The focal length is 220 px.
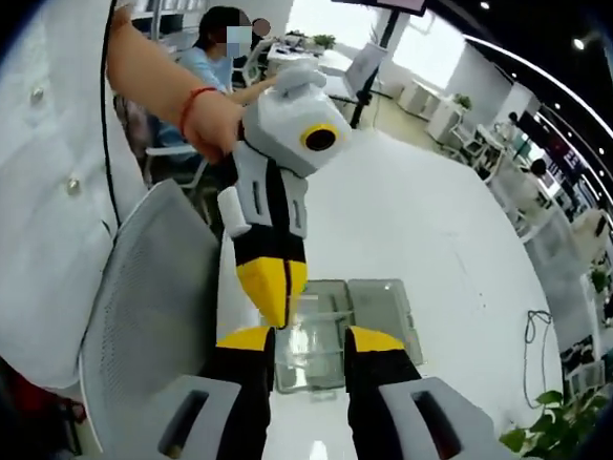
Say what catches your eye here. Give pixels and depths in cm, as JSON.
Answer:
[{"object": "box", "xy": [336, 335], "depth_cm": 31.0}]

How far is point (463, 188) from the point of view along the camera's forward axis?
75.0 cm

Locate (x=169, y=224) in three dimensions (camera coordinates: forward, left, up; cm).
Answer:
(25.6, 18.3, 0.8)

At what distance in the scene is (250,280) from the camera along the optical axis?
13.1 cm

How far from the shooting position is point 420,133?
3.18 m

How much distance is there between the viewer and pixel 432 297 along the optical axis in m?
0.39

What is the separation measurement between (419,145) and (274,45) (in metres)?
2.45

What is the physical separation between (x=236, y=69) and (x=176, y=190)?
2137mm

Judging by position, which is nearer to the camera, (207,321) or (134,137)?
(207,321)

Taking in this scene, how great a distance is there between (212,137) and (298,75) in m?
0.09

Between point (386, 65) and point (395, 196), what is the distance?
472.5cm

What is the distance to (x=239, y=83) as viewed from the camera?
182.4 cm

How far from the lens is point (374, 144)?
73.8 cm

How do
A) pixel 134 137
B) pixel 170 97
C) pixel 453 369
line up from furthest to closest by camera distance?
pixel 134 137 > pixel 453 369 > pixel 170 97

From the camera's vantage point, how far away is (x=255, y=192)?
0.15 metres

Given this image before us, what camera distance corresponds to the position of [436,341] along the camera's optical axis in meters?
0.33

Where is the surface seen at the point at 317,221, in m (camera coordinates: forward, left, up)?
(0.450, -0.022, 0.018)

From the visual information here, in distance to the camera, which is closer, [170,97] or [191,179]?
[170,97]
